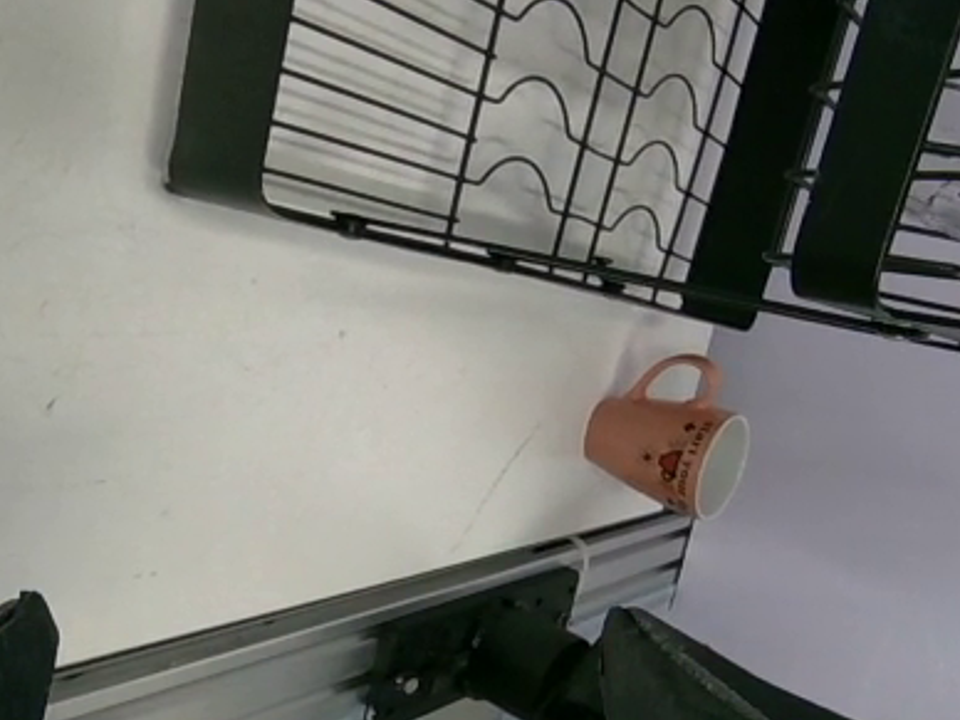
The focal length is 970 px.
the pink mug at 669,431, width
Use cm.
9.3
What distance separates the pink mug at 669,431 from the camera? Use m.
0.596
